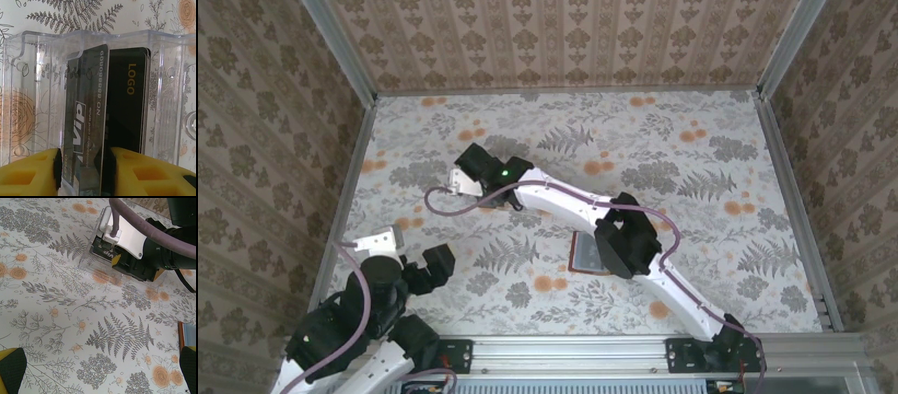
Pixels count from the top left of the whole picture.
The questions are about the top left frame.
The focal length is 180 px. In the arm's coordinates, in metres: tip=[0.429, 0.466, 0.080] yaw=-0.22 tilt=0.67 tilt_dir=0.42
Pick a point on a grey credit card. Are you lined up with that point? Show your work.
Grey credit card: at (86, 110)
Going straight down, the gripper lands at: (85, 156)
Gap right in the picture ≈ -0.002 m
Gap up in the picture ≈ 0.024 m
Picture right, in the arm's axes = (cos(yaw), sin(yaw)) = (cos(-0.22), sin(-0.22)) = (0.976, -0.218)
Picture up, in the arm's axes = (-sin(yaw), cos(yaw)) = (0.218, 0.976)
Move = gap right * picture right + gap up * picture up = -0.002 * (0.976, -0.218) + 0.024 * (0.218, 0.976) = (0.003, 0.024) m
Target = tip + move = (0.429, 0.466) + (0.003, 0.024) = (0.432, 0.490) m
Length of the move = sqrt(0.003^2 + 0.024^2) = 0.024 m
Lined up (within 0.02 m)? 0.024 >= 0.02, so no
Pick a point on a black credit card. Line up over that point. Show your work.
Black credit card: at (132, 100)
Going straight down, the gripper lands at: (85, 156)
Gap right in the picture ≈ 0.023 m
Gap up in the picture ≈ 0.028 m
Picture right, in the arm's axes = (cos(yaw), sin(yaw)) = (cos(-0.22), sin(-0.22)) = (0.976, -0.218)
Picture up, in the arm's axes = (-sin(yaw), cos(yaw)) = (0.218, 0.976)
Move = gap right * picture right + gap up * picture up = 0.023 * (0.976, -0.218) + 0.028 * (0.218, 0.976) = (0.029, 0.022) m
Target = tip + move = (0.429, 0.466) + (0.029, 0.022) = (0.458, 0.488) m
Length of the move = sqrt(0.029^2 + 0.022^2) = 0.036 m
Lined up to begin with (within 0.02 m)? 0.036 >= 0.02, so no
